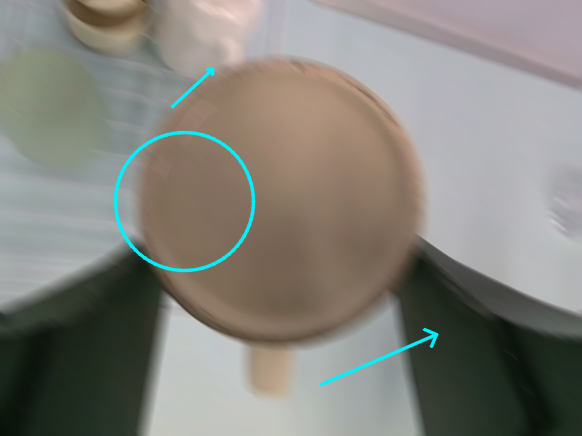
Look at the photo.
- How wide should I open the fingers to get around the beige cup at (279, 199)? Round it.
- Around 7 cm.
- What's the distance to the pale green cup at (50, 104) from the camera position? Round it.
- Around 28 cm.
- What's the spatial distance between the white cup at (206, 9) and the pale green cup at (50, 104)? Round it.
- Around 13 cm.
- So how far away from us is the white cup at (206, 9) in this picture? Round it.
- Around 32 cm.
